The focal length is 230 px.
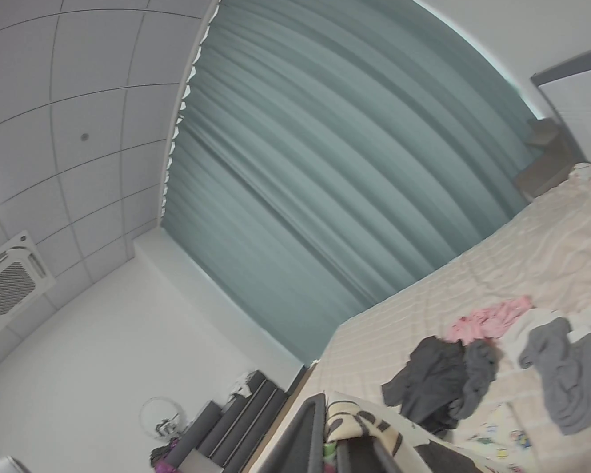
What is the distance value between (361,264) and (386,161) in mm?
805

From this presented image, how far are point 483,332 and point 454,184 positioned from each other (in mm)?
999

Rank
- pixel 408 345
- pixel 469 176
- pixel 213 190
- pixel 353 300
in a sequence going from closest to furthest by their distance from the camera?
pixel 408 345
pixel 469 176
pixel 353 300
pixel 213 190

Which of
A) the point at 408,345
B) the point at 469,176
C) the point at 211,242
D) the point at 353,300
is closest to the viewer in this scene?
the point at 408,345

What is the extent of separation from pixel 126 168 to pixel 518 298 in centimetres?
301.9

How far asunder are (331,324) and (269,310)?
813mm

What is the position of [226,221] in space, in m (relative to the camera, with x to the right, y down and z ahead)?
(-0.715, -0.167, 2.376)

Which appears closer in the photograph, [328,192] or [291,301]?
[328,192]

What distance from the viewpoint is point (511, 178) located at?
1028 mm

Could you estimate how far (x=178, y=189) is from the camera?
2.627 metres

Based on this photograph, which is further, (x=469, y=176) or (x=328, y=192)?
(x=328, y=192)

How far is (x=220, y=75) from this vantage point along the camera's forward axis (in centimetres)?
172.1

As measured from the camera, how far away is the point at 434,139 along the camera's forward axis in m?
1.165

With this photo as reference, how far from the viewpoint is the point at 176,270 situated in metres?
2.946

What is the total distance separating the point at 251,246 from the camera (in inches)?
91.88

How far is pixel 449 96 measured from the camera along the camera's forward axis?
3.436ft

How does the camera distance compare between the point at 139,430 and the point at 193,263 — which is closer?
the point at 139,430

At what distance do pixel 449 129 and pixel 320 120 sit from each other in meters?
0.807

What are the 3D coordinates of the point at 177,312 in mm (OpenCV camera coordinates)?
(-1639, 982, 2868)

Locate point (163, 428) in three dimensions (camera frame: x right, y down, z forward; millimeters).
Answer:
(-1625, 2110, 1897)

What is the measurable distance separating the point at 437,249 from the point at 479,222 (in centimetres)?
33.3

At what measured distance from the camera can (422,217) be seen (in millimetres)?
1368

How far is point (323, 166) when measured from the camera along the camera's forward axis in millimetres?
1601
